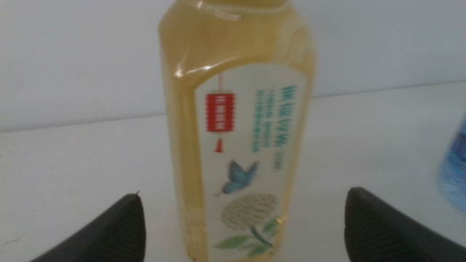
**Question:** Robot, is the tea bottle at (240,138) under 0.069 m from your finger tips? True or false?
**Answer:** true

